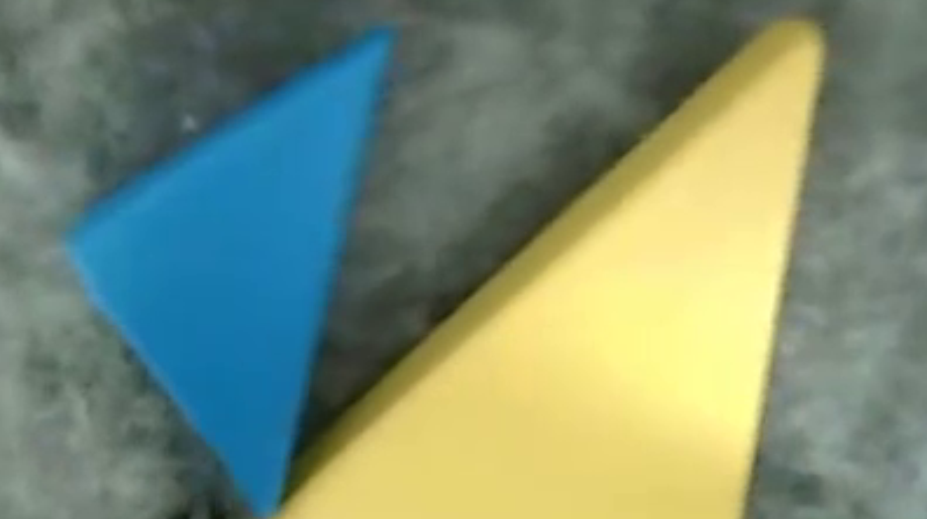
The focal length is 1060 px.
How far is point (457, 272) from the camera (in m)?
0.102
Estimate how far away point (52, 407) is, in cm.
10.6
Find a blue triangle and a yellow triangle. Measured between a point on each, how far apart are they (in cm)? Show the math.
Blue triangle: pixel (242, 244), depth ≈ 9.3 cm
Yellow triangle: pixel (581, 436), depth ≈ 10.3 cm
Gap across the image ≈ 3.7 cm
Depth gap = 10.3 − 9.3 = 1.0 cm
Total distance = √(gap across the image² + depth gap²) = √(3.7² + 1.0²) = 3.8 cm
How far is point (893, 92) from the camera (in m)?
0.097
